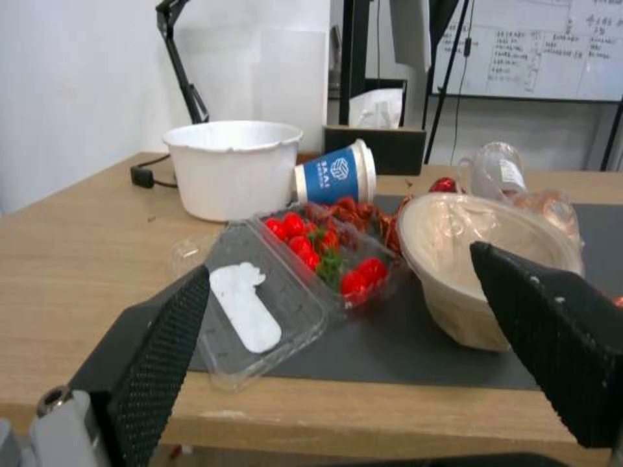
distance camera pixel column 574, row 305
About 3.0 in.
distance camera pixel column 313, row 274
About 11.5 in.
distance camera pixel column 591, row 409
About 2.7 in.
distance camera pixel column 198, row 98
About 25.4 in.
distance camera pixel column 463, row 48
About 90.0 in.
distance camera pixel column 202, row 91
About 30.0 in.
